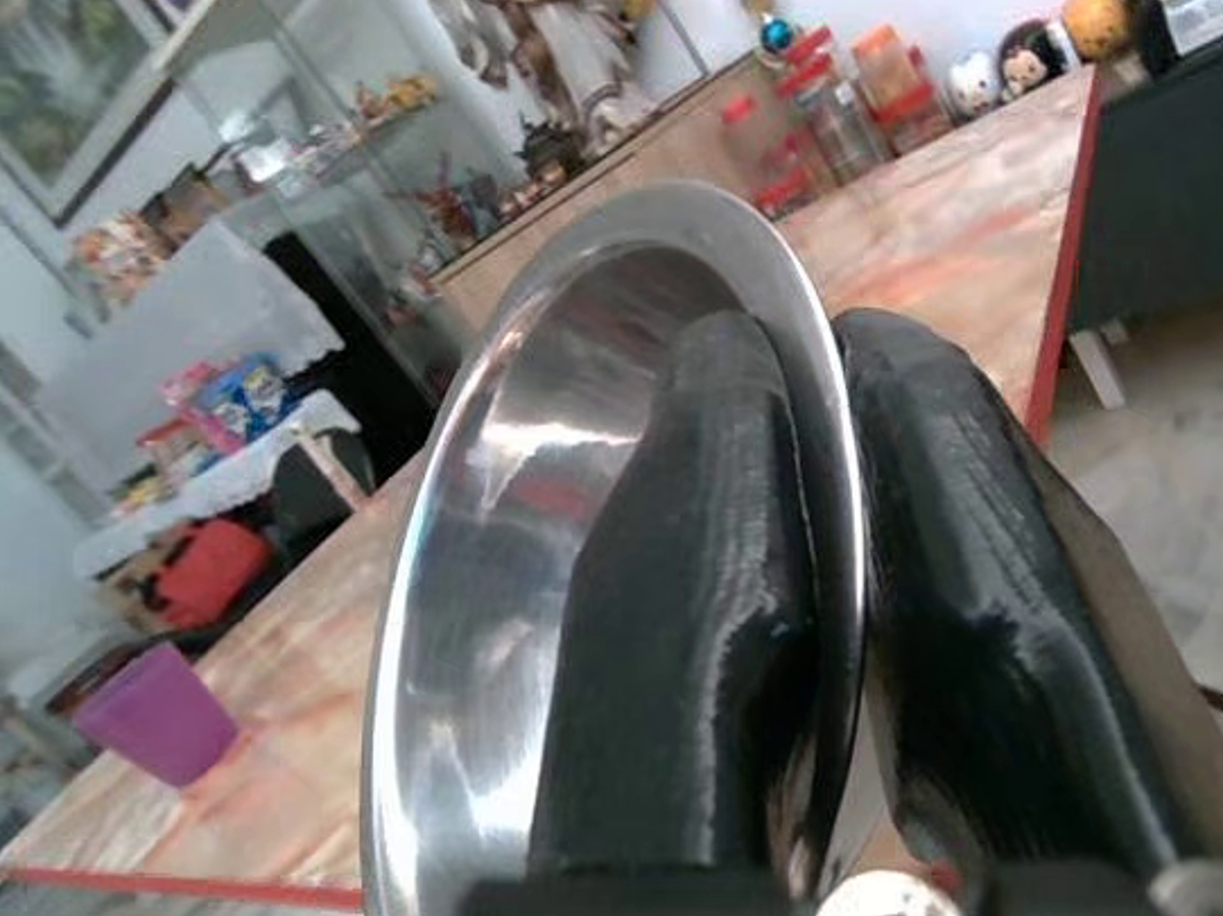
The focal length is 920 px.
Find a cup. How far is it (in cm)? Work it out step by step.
Location: (150, 688)
Endpoints: (114, 676), (206, 768)
Apparent size = √((206 − 114)² + (768 − 676)²) = 130 px
Physical size ≈ 9.4 cm
Distance from the camera = focal length × physical size / apparent size = 920 × 9.4 / 130 = 66.5 cm
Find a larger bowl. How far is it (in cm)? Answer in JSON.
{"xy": [541, 424], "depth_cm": 18.4}
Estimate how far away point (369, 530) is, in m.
1.038
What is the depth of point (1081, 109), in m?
0.784
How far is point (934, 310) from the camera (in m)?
0.605
